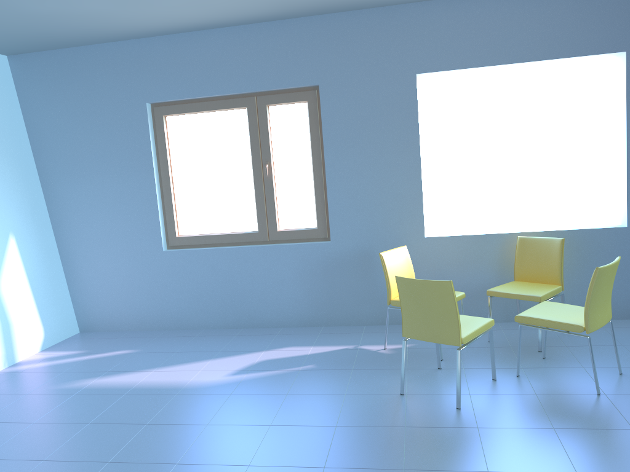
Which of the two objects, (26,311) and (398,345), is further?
(26,311)

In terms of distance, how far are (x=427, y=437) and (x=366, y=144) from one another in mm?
2395

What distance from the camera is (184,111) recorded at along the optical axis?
15.1 ft

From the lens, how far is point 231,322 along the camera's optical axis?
4.73 metres

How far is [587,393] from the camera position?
2972 millimetres

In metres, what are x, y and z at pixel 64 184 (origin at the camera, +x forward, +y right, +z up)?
(4.82, -2.22, 0.46)

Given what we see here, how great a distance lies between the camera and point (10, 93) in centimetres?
471

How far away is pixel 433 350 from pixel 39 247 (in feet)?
11.1

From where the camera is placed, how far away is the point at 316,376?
11.5 ft

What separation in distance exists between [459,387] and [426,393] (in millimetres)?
280

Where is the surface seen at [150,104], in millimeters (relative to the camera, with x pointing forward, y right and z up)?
(4656, -1404, 1126)

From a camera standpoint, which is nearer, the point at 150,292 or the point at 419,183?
the point at 419,183

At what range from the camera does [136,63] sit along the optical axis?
4552 millimetres

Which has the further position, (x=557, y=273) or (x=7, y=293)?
(x=7, y=293)

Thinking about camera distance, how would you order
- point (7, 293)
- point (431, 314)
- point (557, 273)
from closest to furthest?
1. point (431, 314)
2. point (557, 273)
3. point (7, 293)

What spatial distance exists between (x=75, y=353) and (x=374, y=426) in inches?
108

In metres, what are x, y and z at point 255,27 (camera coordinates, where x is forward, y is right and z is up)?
(4.34, -0.47, 1.66)

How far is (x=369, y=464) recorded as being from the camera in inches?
95.9

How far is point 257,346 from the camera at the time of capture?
4.19 meters

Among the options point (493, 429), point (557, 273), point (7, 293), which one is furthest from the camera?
point (7, 293)

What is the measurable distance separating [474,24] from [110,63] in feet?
9.69

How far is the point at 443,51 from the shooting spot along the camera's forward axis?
4112mm

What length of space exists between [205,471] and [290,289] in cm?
221
